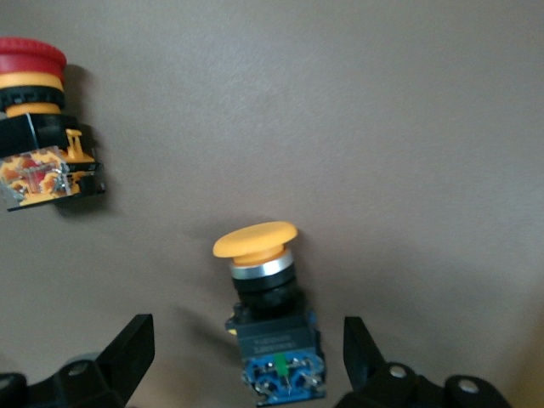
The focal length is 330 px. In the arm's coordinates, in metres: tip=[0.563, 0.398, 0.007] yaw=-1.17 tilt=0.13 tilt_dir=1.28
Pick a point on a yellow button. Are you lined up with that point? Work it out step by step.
Yellow button: at (268, 310)
Where the gripper would land: (252, 325)
Error right in the picture ≈ 0.010 m
Error up in the picture ≈ 0.014 m
Picture right, in the arm's axes = (cos(yaw), sin(yaw)) = (cos(-1.17), sin(-1.17)) = (0.390, -0.921)
Picture up, in the arm's axes = (-sin(yaw), cos(yaw)) = (0.921, 0.390)
Move = error right × picture right + error up × picture up = 0.010 × (0.390, -0.921) + 0.014 × (0.921, 0.390) = (0.017, -0.004) m
New position = tip + move = (0.563, 0.398) + (0.017, -0.004) = (0.580, 0.394) m
Distance to move = √(0.017² + (-0.004)²) = 0.017 m
Lined up (within 0.02 m)? 0.017 < 0.02, so yes
